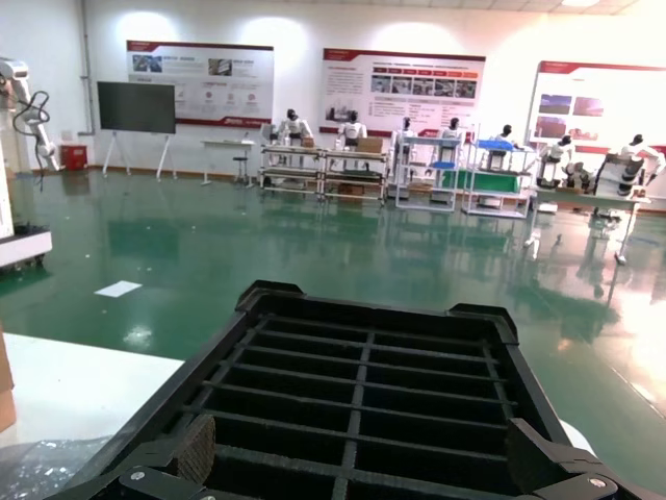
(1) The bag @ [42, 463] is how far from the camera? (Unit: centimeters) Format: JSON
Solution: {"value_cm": 41.3}
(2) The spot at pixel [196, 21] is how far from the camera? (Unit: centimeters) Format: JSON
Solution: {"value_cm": 615.7}
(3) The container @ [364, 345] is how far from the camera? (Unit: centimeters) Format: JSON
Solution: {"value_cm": 48.1}
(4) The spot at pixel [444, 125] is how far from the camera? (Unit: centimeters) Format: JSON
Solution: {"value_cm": 607.7}
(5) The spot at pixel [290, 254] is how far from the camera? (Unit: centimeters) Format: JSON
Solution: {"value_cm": 356.2}
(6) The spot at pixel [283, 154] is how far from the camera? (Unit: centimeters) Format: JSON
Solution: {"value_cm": 611.4}
